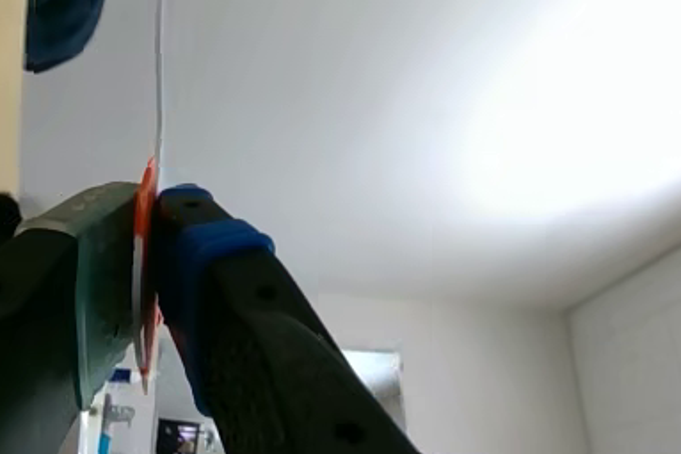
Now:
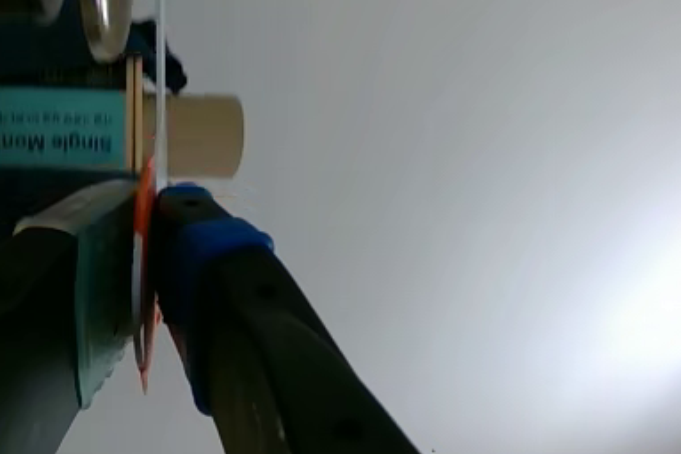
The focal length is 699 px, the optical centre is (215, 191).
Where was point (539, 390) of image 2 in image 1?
[493, 168]
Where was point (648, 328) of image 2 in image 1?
[611, 118]
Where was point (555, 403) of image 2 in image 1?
[505, 181]
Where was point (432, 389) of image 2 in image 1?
[394, 156]
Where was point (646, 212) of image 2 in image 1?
out of view
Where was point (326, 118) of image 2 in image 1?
out of view
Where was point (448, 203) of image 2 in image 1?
out of view
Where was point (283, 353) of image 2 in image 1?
on the gripper
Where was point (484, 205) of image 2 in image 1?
out of view
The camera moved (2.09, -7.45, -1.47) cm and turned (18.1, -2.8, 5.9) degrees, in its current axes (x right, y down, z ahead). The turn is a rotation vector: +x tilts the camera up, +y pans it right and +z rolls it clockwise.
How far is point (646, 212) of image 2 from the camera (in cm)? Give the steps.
In image 1: out of view, so can't triangulate
Estimated depth ≈ 125.4 cm
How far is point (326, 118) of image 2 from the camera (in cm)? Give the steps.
In image 1: out of view, so can't triangulate
Estimated depth ≈ 113.1 cm
